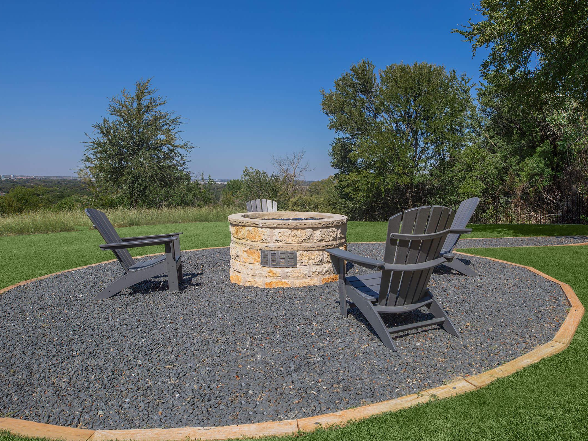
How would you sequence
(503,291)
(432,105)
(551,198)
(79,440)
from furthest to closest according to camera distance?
(432,105)
(551,198)
(503,291)
(79,440)

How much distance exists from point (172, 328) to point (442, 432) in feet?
8.21

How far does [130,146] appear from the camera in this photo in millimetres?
18308

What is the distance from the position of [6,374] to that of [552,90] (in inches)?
491

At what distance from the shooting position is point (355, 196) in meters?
20.7

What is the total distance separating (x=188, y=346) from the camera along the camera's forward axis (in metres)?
2.93

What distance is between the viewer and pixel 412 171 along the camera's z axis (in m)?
18.5

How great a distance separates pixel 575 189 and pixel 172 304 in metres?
17.2

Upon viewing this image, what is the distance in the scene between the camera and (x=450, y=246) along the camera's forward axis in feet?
16.1

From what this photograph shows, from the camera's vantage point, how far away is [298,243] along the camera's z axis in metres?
4.39

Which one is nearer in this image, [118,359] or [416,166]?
[118,359]

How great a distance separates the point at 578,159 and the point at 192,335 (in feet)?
57.4

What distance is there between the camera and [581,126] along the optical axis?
43.4ft

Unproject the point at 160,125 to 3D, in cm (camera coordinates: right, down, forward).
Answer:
(-772, -546, 1926)

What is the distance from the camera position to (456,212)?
4852 mm

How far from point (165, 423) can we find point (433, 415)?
1.62 m

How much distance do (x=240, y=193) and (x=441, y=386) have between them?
17044mm

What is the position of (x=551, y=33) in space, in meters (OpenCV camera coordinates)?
(7.06, -5.12, 9.04)

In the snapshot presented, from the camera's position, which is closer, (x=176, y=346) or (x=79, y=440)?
(x=79, y=440)

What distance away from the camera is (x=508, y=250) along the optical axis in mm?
7053

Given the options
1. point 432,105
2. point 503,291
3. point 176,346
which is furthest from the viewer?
point 432,105

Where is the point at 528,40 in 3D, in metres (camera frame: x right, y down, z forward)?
(6.41, -4.94, 9.05)

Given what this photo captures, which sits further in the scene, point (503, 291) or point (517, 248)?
point (517, 248)
